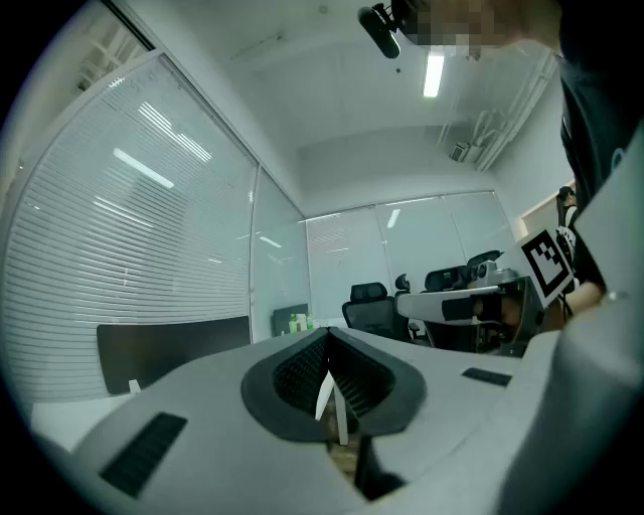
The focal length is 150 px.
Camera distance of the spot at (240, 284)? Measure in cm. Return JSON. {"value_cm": 92.9}
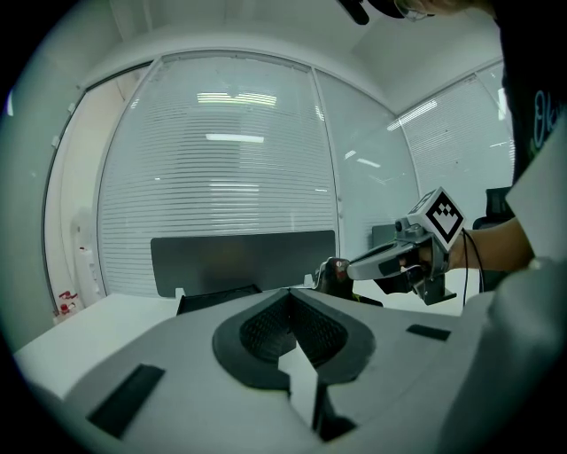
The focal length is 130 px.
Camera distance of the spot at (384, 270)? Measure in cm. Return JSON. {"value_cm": 15.4}
